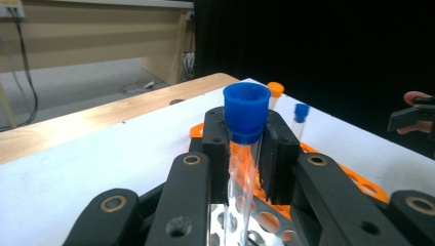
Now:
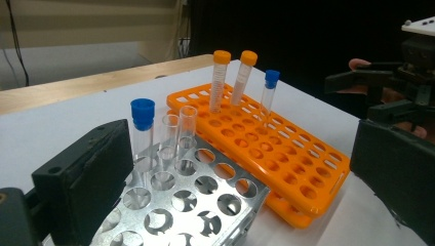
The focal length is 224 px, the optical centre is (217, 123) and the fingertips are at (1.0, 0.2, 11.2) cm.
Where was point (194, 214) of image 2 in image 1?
out of view
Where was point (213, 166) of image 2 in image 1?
[256, 216]
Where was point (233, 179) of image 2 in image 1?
[279, 232]
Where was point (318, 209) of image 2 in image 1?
out of view
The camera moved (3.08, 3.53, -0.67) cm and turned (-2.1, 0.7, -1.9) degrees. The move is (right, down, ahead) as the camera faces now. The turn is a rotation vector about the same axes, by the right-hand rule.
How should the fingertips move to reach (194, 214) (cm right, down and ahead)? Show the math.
Match in image 1: out of view, so can't triangulate
Depth by eye ≈ 15.4 cm
Right of the camera = (x − centre x) × depth / focal length = (194 − 217) × 15.4 / 224 = -1.6 cm
Down from the camera = (y − centre y) × depth / focal length = (214 − 123) × 15.4 / 224 = 6.3 cm
From the fingertips = (right, down, depth) − fingertips = (-1.6, 6.3, 15.4) − (1.0, 0.2, 11.2) = (-2.6, 6.1, 4.2) cm
Is that point where the fingertips would close? no
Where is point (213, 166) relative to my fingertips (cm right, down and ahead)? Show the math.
Match in image 1: (256, 216)
Lens distortion: small
Without the rotation = (256, 216) rotated by (2.1, -0.7, 1.9) degrees = (250, 208)
Parallax in y = 208 − 166 = 42 px
Pixels from centre = 208 − 123 = 85 px
Depth = (focal length × move down − pixels from centre × move ahead) / parallax = (224 × 3.53 − 85 × (-0.67)) / 42 = (790.72 − (-56.95)) / 42 = 847.67 / 42 = 20.2 cm
Right of the camera = (x − centre x) × depth / focal length = (213 − 217) × 20.2 / 224 = -0.4 cm
Down from the camera = (y − centre y) × depth / focal length = (166 − 123) × 20.2 / 224 = 3.9 cm
From the fingertips = (right, down, depth) − fingertips = (-0.4, 3.9, 20.2) − (1.0, 0.2, 11.2) = (-1.4, 3.7, 9.0) cm
Is that point where the fingertips would close? no
